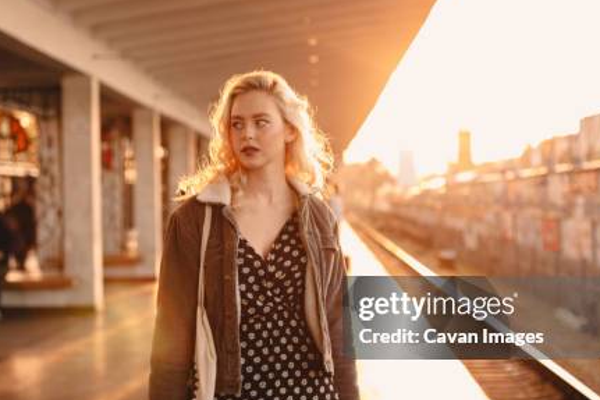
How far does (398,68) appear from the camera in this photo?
1788cm

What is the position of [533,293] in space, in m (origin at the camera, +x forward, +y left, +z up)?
(15.22, -4.13, -1.65)

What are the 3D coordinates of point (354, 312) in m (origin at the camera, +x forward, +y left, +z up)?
(12.85, -0.82, -1.70)

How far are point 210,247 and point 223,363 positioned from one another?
1.01ft

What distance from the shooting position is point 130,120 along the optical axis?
780 inches

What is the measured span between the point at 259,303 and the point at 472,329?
37.8ft

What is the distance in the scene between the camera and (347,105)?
2544cm

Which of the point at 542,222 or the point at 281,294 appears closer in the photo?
the point at 281,294

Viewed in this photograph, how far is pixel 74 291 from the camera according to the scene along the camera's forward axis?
12.8 m

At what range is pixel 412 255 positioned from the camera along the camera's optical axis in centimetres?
2796

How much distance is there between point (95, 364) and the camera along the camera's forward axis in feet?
28.4

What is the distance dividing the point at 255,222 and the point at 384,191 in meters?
62.1

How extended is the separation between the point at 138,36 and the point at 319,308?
35.8 feet

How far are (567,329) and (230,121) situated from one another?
1061 centimetres

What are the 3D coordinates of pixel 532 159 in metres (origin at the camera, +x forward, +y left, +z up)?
(15.65, -4.21, 0.73)

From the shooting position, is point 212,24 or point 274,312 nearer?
point 274,312

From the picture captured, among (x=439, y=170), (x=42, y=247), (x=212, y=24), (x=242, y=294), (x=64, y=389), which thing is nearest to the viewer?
(x=242, y=294)

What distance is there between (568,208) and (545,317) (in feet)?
6.80

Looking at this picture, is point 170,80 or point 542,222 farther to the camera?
point 170,80

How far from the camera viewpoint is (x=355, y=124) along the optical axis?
3251 centimetres

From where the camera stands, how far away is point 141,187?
17288 millimetres

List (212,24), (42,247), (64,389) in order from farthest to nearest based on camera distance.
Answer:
1. (42,247)
2. (212,24)
3. (64,389)

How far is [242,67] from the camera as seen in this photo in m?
16.2
